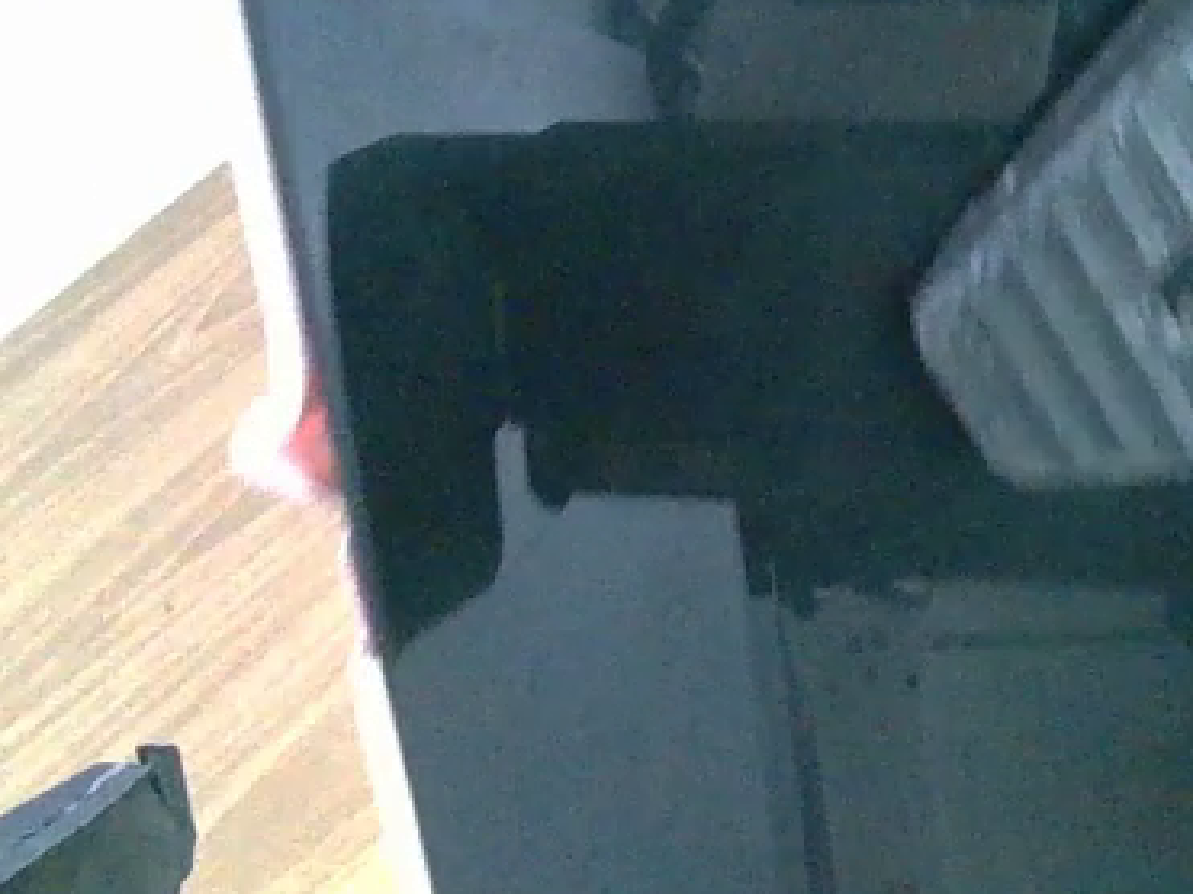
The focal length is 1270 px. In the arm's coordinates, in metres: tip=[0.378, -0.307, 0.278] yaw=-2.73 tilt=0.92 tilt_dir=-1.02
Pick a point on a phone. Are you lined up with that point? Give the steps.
Phone: at (635, 853)
Spot straight below the gripper: (782, 843)
Offset right in the image ≈ -0.012 m
Offset up in the image ≈ -0.001 m
Image right, in the arm's axes = (cos(yaw), sin(yaw)) = (cos(-2.73), sin(-2.73)) = (-0.916, -0.400)
Image up, in the arm's axes = (-sin(yaw), cos(yaw)) = (0.400, -0.916)
Move = offset right × image right + offset up × image up = -0.012 × (-0.916, -0.400) + (-0.001) × (0.400, -0.916) = (0.011, 0.006) m
New position = tip + move = (0.378, -0.307) + (0.011, 0.006) = (0.389, -0.301) m
Distance to move = √(0.011² + 0.006²) = 0.013 m
Lined up (within 0.02 m)? 0.013 < 0.02, so yes
